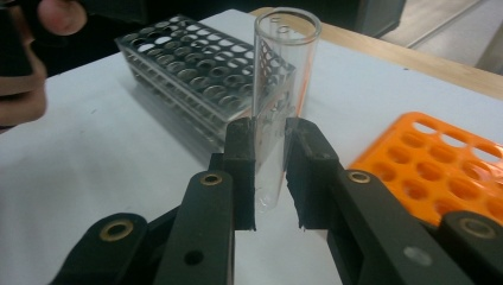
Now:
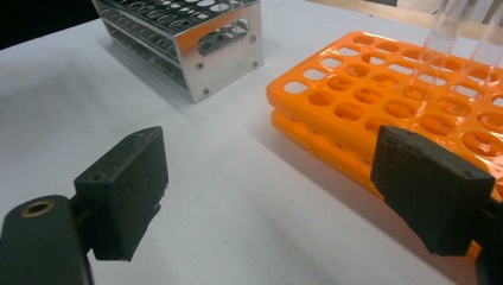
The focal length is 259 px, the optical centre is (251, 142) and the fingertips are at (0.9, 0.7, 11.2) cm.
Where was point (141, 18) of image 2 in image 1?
[184, 86]
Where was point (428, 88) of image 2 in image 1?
out of view
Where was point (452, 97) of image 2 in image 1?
out of view
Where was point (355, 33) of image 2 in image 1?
[415, 115]
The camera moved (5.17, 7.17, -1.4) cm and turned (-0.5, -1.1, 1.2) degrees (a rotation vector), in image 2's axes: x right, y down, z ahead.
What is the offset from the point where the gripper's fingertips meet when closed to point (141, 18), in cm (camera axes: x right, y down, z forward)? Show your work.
In image 1: (184, 86)
Lens distortion: small
With the camera's turn undone = (184, 86) rotated by (0.5, 1.1, -1.2) degrees = (188, 85)
Shift in y = 85 − 18 = 67 px
Pixels from centre = 85 − 142 = -57 px
Depth = (focal length × move down − pixels from centre × move ahead) / shift = (259 × 7.17 − (-57) × (-1.4)) / 67 = (1857.03 − 79.8) / 67 = 1777.23 / 67 = 26.5 cm
Right of the camera = (x − centre x) × depth / focal length = (141 − 251) × 26.5 / 259 = -11.3 cm
Down from the camera = (y − centre y) × depth / focal length = (18 − 142) × 26.5 / 259 = -12.7 cm
Offset = (right, down, depth) − fingertips = (-11.3, -12.7, 26.5) − (0.9, 0.7, 11.2) = (-12.2, -13.4, 15.3) cm
Between the fingers? no
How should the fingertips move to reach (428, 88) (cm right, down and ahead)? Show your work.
In image 1: out of view, so can't triangulate
Depth by eye ≈ 17.2 cm
Right of the camera = (x − centre x) × depth / focal length = (428 − 251) × 17.2 / 259 = 11.8 cm
Down from the camera = (y − centre y) × depth / focal length = (88 − 142) × 17.2 / 259 = -3.6 cm
Offset = (right, down, depth) − fingertips = (11.8, -3.6, 17.2) − (0.9, 0.7, 11.2) = (10.9, -4.3, 6.0) cm
Between the fingers? no
